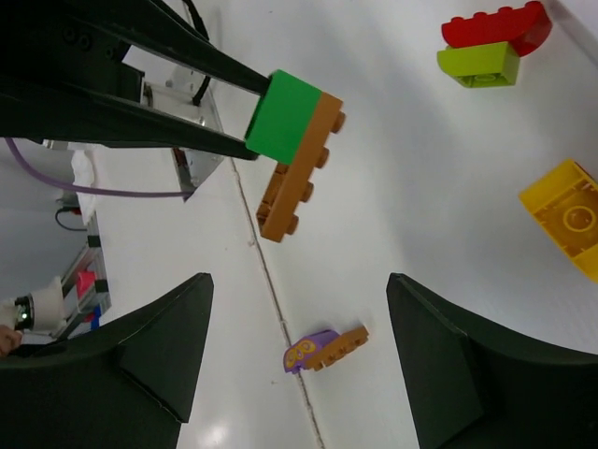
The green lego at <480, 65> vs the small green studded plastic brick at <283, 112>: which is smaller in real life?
the small green studded plastic brick
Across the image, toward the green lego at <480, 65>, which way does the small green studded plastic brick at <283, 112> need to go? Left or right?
right
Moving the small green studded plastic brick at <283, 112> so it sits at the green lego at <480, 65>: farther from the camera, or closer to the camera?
farther
